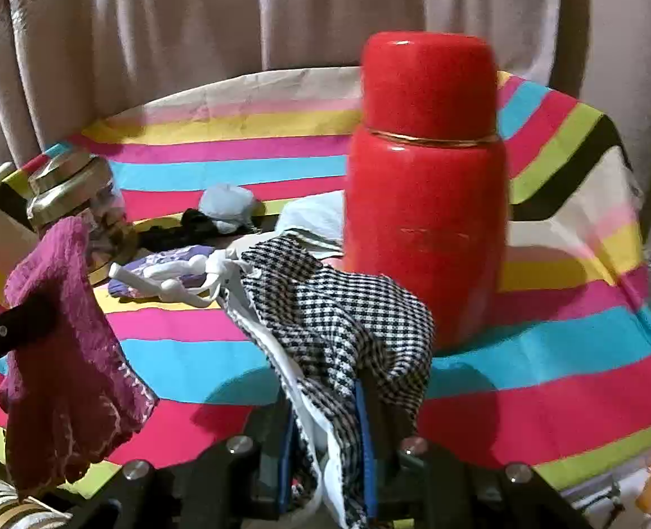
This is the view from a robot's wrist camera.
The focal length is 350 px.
If you measured from the camera, would the spot at (x=326, y=298) or the spot at (x=325, y=75) be closer?
=> Out of the spot at (x=326, y=298) and the spot at (x=325, y=75), closest to the camera is the spot at (x=326, y=298).
Range to the spot at (x=303, y=201)?
=> The depth of the spot at (x=303, y=201) is 42.2 cm.
Can you tell if the spot at (x=351, y=128) is closer to the camera than the spot at (x=485, y=299)?
=> No.
Please identify which of the spot at (x=414, y=469) and the spot at (x=241, y=367) is nearest the camera.
=> Of the spot at (x=414, y=469) and the spot at (x=241, y=367), the camera is closer to the spot at (x=414, y=469).
